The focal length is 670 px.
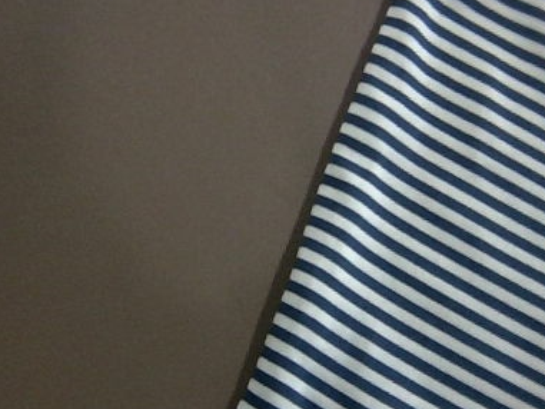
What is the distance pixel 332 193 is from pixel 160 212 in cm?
4.8

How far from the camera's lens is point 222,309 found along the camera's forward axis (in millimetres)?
182

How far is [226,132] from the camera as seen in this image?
7.44 inches

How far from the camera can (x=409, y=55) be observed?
19.9 centimetres

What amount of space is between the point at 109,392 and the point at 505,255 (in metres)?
0.12

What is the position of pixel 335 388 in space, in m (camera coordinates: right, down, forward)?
(0.017, 0.050, 0.182)

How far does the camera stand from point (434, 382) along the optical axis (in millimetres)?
185

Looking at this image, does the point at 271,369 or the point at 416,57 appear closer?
the point at 271,369

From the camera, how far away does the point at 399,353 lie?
185mm

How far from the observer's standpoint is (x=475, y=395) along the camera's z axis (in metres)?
0.19

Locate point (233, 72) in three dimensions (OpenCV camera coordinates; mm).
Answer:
(-11, -38, 192)

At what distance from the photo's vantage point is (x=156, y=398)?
0.579 ft

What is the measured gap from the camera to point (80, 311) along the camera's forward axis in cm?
17.7

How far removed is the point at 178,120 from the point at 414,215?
7.1cm

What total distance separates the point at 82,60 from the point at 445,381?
0.441 feet

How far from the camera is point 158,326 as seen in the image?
17.9cm

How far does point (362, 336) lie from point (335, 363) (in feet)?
0.03

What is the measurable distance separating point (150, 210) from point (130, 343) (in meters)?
0.04

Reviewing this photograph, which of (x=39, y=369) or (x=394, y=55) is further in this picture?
(x=394, y=55)

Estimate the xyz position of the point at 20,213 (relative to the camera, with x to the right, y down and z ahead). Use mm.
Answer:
(-69, 3, 178)
